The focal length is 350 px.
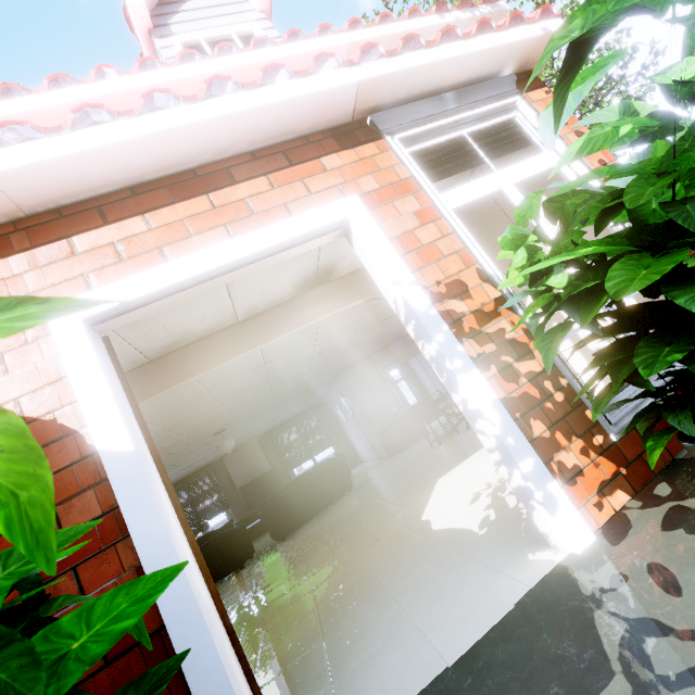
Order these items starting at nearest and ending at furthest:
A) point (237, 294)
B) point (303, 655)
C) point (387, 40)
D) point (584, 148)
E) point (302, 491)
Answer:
point (584, 148) → point (303, 655) → point (237, 294) → point (387, 40) → point (302, 491)

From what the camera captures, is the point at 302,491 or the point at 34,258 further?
the point at 302,491

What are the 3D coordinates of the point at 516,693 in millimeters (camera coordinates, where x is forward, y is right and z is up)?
(1162, 565, -1157)

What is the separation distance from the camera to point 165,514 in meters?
1.47

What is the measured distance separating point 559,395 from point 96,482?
2.31 metres

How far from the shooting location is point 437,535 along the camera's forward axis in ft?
9.05

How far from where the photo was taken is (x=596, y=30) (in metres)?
0.94

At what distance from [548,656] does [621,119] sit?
2.23 metres

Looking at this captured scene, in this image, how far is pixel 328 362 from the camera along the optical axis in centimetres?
841

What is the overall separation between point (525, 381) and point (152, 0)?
25.8 feet

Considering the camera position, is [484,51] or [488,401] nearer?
[488,401]

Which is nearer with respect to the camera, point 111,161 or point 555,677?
point 555,677

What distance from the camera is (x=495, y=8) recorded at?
5.96 meters

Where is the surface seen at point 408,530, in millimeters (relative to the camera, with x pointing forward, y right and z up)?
(3252, 574, -1712)

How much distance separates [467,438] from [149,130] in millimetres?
5726

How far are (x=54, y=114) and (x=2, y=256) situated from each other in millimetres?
3560

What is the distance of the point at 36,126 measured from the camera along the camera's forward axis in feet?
5.38

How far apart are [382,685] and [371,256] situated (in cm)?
212

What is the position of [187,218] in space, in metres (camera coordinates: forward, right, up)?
(1.96, -0.91, 0.73)

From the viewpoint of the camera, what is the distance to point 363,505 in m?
5.56

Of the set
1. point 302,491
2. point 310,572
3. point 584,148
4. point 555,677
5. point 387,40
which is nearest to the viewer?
point 555,677

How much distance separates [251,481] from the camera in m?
12.0

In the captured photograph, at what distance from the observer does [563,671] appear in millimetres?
1141
